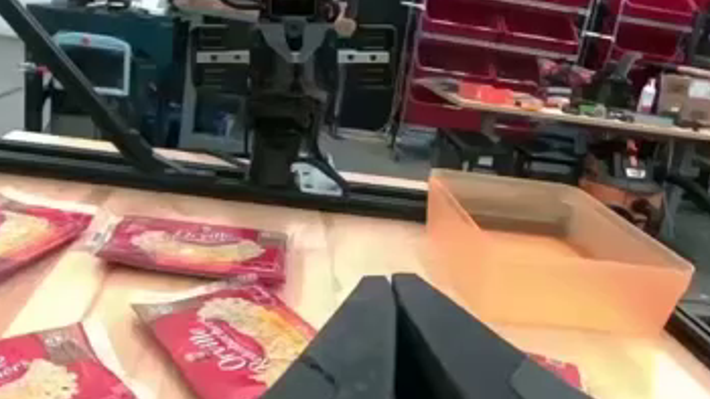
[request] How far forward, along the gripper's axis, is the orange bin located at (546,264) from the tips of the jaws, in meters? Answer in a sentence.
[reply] The gripper's remaining advance to be level with the orange bin located at (546,264) is 0.370m.
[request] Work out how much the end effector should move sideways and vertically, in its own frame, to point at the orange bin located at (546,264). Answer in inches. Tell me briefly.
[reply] Go 6.6in to the right and 7.3in down.
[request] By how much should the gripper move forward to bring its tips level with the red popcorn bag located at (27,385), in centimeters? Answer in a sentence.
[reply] The red popcorn bag located at (27,385) lies ahead of the gripper tips, along the gripper axis, by 20.8cm.
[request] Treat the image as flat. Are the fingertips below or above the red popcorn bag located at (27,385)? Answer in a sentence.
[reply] The fingertips appear above the red popcorn bag located at (27,385) in the image.
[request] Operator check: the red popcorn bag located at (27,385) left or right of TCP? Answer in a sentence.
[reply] Horizontally, the red popcorn bag located at (27,385) is offset from the gripper to the left.
